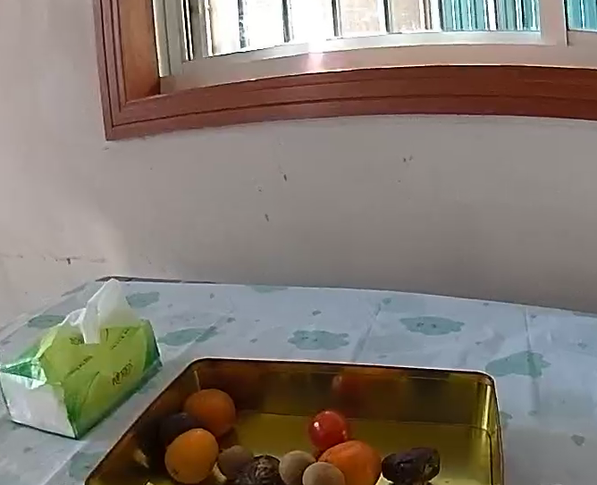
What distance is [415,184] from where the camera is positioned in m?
0.756

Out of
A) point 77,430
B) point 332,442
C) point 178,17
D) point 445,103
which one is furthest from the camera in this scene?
point 178,17

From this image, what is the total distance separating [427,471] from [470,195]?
484 millimetres

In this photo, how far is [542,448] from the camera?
34.9 cm

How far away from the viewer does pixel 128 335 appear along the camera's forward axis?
48.0 cm

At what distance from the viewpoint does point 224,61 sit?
976 mm

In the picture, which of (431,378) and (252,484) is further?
(431,378)

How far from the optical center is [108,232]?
3.479 feet

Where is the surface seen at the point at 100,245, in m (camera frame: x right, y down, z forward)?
(-0.405, -0.004, 1.080)

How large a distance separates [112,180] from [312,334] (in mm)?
622

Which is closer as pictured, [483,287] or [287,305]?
[287,305]

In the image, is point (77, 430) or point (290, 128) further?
point (290, 128)

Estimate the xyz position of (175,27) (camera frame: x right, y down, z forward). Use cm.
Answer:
(-24.1, -43.6, 102.2)

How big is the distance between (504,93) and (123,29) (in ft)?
2.192

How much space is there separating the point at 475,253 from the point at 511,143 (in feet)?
0.532

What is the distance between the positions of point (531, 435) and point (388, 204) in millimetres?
460

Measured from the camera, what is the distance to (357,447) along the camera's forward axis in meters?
0.323

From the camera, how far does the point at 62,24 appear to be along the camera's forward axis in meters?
0.987

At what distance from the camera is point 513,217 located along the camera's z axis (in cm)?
70.1

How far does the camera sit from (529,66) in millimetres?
634

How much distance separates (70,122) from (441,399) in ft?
3.087

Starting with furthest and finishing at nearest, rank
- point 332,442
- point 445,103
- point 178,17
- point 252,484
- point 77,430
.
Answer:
point 178,17
point 445,103
point 77,430
point 332,442
point 252,484

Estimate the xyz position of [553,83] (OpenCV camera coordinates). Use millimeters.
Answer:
(317, -212, 625)
